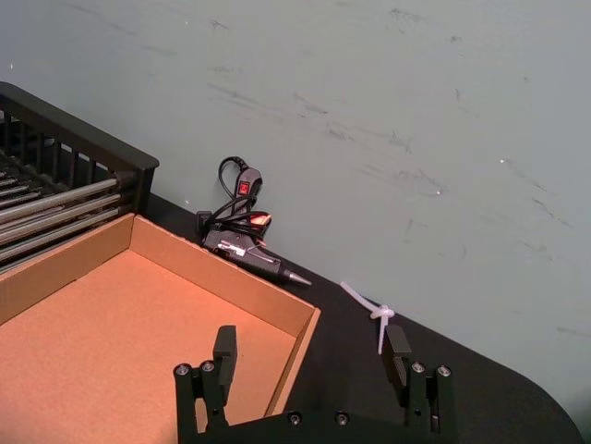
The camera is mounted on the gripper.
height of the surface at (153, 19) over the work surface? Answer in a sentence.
It's 19.7 cm up.
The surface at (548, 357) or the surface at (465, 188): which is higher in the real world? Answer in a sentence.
It's the surface at (465, 188).
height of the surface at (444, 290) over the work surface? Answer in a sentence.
Its height is 5.5 cm.
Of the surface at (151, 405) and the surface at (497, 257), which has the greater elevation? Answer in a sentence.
It's the surface at (497, 257).
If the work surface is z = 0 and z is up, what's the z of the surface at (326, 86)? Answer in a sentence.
Its height is 20.2 cm.
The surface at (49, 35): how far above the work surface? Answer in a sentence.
It's 13.1 cm up.
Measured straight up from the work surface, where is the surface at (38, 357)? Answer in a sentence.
It's 0.0 cm up.
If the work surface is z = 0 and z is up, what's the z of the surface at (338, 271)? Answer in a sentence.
It's 1.7 cm up.
